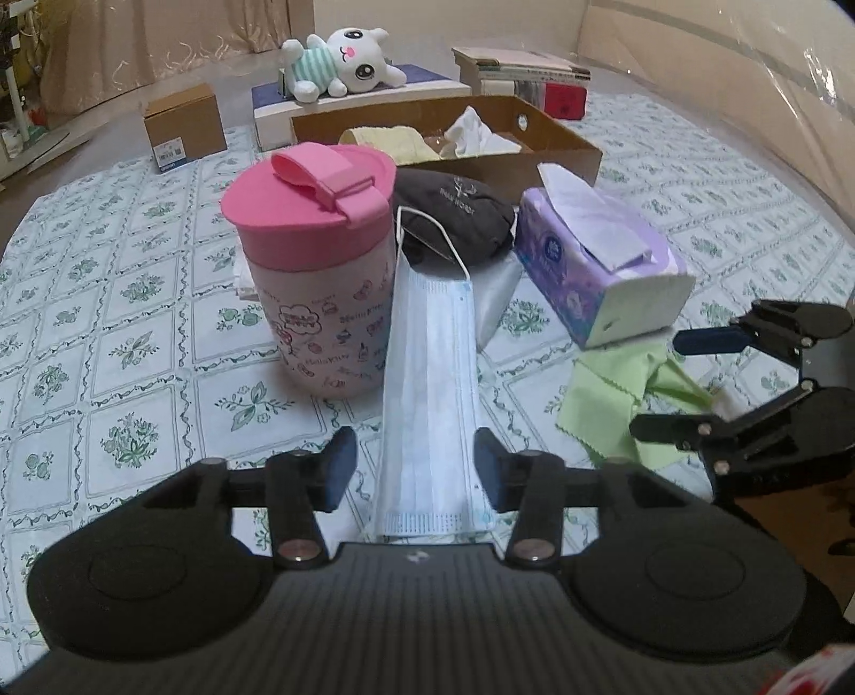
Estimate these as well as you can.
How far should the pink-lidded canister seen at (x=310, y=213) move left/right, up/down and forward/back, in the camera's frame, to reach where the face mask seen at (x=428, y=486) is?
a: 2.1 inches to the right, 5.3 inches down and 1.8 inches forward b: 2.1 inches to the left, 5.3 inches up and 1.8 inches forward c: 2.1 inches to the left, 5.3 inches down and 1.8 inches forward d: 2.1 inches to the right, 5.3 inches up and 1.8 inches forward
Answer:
a
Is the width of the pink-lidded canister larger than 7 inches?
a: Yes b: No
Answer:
b
